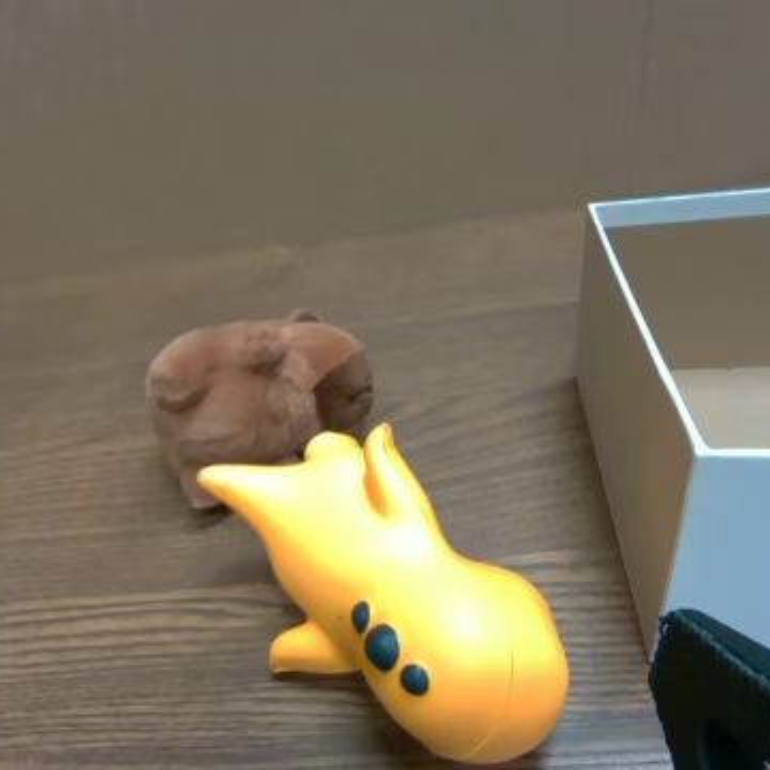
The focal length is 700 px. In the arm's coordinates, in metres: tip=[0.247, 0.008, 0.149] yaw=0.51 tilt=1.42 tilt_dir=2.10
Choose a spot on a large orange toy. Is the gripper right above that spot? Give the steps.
Large orange toy: pixel (433, 621)
Going straight down, the gripper lands: below the image
Offset right in the image ≈ 0.022 m
Offset up in the image ≈ 0.069 m
Image right, in the arm's axes = (cos(yaw), sin(yaw)) = (cos(0.51), sin(0.51)) = (0.873, 0.488)
Image up, in the arm's axes = (-sin(yaw), cos(yaw)) = (-0.488, 0.873)
Move = offset right × image right + offset up × image up = 0.022 × (0.873, 0.488) + 0.069 × (-0.488, 0.873) = (-0.014, 0.071) m
Goal = tip + move = (0.247, 0.008) + (-0.014, 0.071) = (0.233, 0.079) m
Length of the move = √((-0.014)² + 0.071²) = 0.072 m
Lined up (within 0.02 m)? 0.072 ≥ 0.02, so no
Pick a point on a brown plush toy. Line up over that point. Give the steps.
Brown plush toy: pixel (257, 383)
Going straight down, the gripper lands: below the image
Offset right in the image ≈ -0.041 m
Offset up in the image ≈ 0.210 m
Image right, in the arm's axes = (cos(yaw), sin(yaw)) = (cos(0.51), sin(0.51)) = (0.873, 0.488)
Image up, in the arm's axes = (-sin(yaw), cos(yaw)) = (-0.488, 0.873)
Move = offset right × image right + offset up × image up = -0.041 × (0.873, 0.488) + 0.210 × (-0.488, 0.873) = (-0.138, 0.163) m
Goal = tip + move = (0.247, 0.008) + (-0.138, 0.163) = (0.109, 0.171) m
Length of the move = √((-0.138)² + 0.163²) = 0.214 m
Lined up before moving (within 0.02 m)? 0.214 ≥ 0.02, so no
